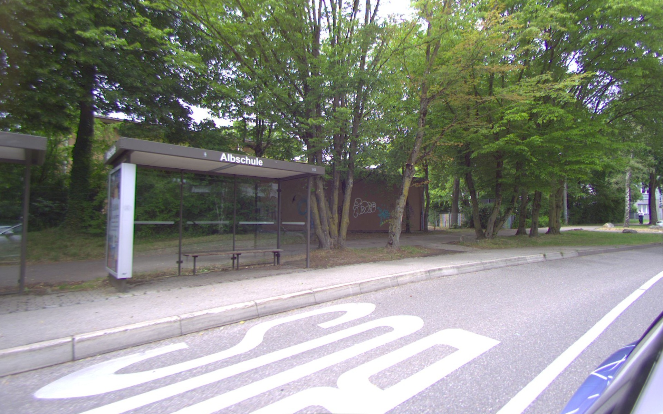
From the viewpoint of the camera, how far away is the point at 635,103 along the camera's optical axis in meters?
18.4

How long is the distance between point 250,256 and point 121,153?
479 cm

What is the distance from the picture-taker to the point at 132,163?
7072 mm

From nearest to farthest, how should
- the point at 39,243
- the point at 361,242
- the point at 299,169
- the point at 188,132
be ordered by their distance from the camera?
1. the point at 299,169
2. the point at 39,243
3. the point at 188,132
4. the point at 361,242

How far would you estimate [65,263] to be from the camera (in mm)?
8847

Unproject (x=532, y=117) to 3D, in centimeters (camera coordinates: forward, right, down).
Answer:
(1497, 896, -359)

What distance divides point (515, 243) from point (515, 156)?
3615 mm

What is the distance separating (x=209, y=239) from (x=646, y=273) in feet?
42.7

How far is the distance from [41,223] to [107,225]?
192cm

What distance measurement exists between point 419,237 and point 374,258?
8487 millimetres

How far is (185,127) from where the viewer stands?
41.9 feet

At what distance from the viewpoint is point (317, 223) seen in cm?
1054

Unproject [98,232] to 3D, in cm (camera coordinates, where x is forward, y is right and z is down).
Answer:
(1225, -816, 102)

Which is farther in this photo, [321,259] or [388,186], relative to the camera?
[388,186]

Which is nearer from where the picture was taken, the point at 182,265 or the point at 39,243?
the point at 182,265

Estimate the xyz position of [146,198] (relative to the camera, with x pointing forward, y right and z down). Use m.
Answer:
(12.11, -6.37, -0.15)

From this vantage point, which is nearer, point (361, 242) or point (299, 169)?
point (299, 169)

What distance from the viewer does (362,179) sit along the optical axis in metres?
18.2

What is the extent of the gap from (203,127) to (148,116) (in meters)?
3.34

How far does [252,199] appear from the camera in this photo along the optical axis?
15.0m

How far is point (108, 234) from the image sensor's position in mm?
12245

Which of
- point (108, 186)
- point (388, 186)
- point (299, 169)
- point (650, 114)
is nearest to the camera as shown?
point (299, 169)

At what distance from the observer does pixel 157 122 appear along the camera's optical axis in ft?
40.9
